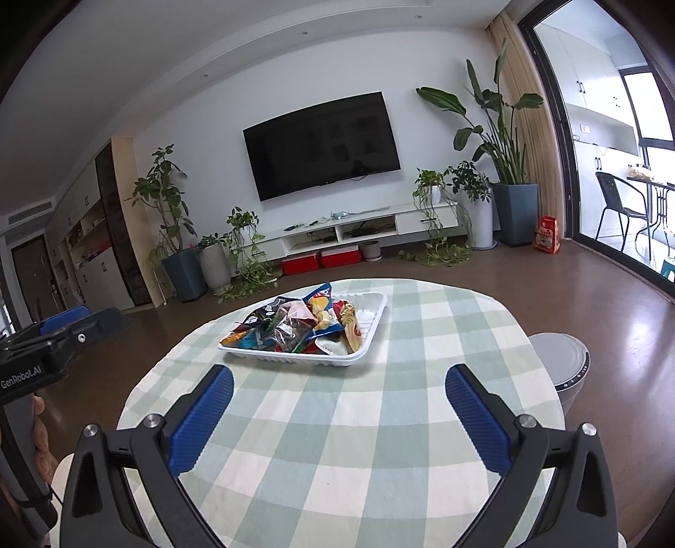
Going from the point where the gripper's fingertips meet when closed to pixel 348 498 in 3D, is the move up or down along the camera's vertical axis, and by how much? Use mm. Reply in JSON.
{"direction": "down", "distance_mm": 145}

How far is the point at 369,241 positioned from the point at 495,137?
1.674 meters

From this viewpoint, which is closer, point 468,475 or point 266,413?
point 468,475

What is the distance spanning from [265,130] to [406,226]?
5.462 feet

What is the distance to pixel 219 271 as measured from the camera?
2.423 metres

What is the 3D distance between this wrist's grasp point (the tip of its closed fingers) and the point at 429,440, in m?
0.165

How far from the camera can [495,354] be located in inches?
11.59

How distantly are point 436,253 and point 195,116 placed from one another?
118.22 inches

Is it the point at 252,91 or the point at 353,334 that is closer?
the point at 353,334

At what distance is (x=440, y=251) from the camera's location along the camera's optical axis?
2272 millimetres

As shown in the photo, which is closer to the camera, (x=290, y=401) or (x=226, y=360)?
(x=290, y=401)

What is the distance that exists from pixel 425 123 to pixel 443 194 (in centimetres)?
74.7

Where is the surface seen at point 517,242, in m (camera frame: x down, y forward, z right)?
(-0.482, 2.027, 1.703)

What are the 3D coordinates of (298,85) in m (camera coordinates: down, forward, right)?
(-2.060, 1.940, -0.404)

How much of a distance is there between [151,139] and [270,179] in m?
1.904

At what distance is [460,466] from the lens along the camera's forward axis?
0.577ft

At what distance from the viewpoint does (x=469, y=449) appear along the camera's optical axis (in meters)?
0.188

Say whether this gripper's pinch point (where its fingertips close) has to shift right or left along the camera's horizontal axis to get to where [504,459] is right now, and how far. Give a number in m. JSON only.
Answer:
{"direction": "right", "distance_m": 0.048}

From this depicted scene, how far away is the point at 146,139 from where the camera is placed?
2187mm

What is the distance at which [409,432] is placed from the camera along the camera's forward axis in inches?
9.18

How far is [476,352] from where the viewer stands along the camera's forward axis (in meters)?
0.312

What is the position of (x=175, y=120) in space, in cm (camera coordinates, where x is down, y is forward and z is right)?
(-204.4, 209.4, -194.4)

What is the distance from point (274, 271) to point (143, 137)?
8.709 feet

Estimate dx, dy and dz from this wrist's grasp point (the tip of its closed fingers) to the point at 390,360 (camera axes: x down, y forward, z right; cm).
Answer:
(5.9, 22.1, 7.0)

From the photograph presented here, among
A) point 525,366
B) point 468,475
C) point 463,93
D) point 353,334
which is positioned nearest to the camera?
point 468,475

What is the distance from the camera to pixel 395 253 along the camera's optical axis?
8.255 ft

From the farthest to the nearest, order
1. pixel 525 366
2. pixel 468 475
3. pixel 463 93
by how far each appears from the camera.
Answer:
pixel 463 93 > pixel 525 366 > pixel 468 475
